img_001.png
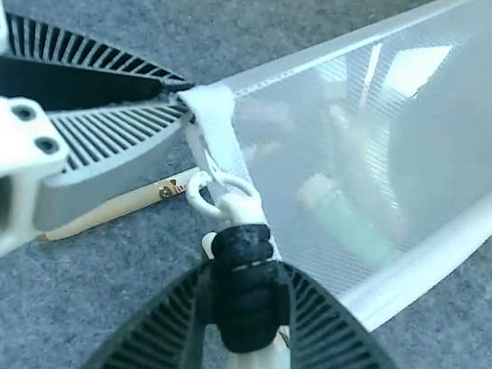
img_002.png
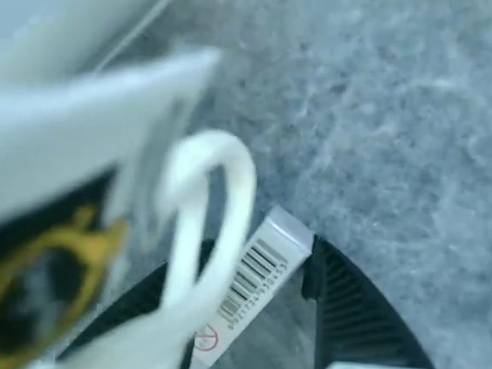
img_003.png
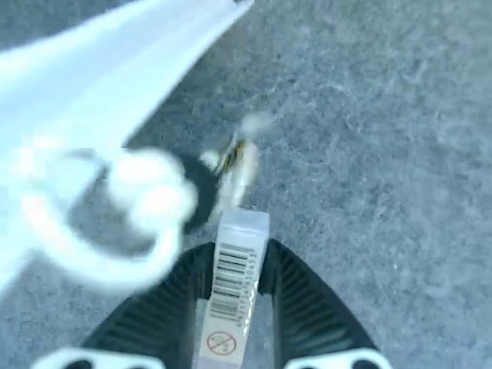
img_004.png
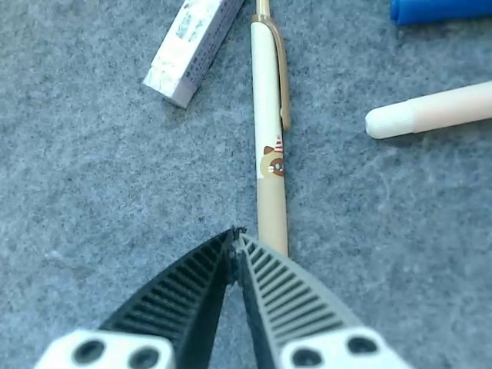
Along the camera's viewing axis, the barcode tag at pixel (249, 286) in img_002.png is 11.4 cm out.
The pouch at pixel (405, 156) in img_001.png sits 24.9 cm from the camera.
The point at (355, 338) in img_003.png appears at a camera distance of 8.2 cm.
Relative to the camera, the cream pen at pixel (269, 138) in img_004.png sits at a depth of 13.5 cm.
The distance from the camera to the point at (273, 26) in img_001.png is 29.7 cm.
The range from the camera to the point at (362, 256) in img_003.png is 20.0 cm.
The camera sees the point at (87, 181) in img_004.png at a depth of 15.7 cm.
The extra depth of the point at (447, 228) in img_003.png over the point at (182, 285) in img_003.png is 8.3 cm.
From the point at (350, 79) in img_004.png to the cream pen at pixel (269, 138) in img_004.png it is 4.0 cm.
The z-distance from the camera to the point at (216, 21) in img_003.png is 19.5 cm.
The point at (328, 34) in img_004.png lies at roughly 14.3 cm from the camera.
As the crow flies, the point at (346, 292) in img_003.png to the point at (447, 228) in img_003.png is 6.6 cm.
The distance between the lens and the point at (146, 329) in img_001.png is 9.3 cm.
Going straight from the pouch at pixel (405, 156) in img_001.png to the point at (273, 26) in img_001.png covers 13.3 cm.
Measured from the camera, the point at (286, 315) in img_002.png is 12.2 cm away.
